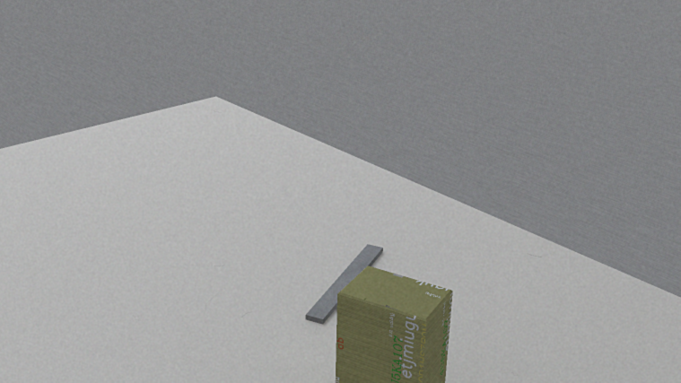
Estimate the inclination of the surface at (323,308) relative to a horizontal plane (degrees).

0

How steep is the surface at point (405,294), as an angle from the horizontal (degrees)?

0

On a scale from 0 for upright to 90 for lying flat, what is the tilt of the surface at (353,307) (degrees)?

0

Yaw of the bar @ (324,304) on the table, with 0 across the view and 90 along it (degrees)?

67

